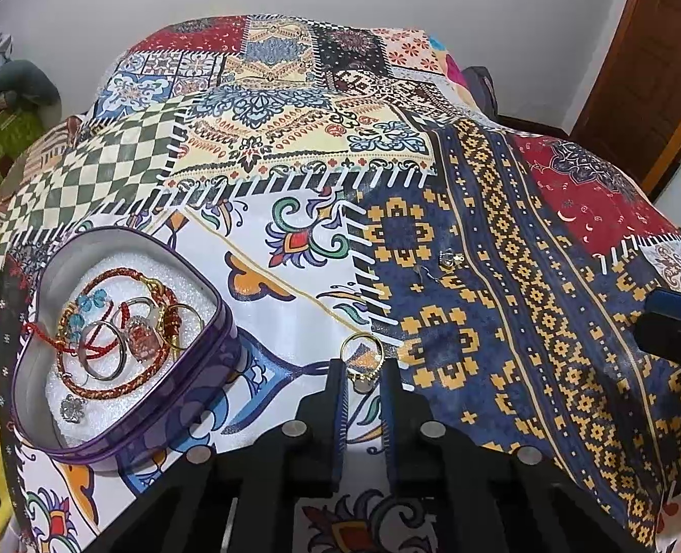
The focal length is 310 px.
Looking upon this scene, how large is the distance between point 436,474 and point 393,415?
2.4cm

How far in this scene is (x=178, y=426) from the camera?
96 millimetres

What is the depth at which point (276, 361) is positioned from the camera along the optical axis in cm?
12.4

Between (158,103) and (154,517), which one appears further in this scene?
(158,103)

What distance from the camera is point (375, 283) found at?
157mm

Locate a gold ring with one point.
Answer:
(362, 358)

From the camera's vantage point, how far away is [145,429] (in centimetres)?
8.3

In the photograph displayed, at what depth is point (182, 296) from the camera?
0.365 ft

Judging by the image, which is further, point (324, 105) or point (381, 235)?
point (324, 105)

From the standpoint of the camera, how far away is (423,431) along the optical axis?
2.92 inches

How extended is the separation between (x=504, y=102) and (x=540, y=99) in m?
0.290

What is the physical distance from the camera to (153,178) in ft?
0.557

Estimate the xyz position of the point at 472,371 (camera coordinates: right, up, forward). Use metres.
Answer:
(0.058, -0.042, 0.125)

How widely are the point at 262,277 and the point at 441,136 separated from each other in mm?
155

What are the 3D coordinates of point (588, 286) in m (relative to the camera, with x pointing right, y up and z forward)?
(0.152, -0.004, 0.149)

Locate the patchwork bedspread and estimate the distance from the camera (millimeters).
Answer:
(492, 289), 157 millimeters

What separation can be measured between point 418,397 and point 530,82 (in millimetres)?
2039

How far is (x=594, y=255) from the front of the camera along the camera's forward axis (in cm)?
15.6

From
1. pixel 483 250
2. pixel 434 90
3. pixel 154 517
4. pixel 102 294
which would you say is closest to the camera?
pixel 154 517
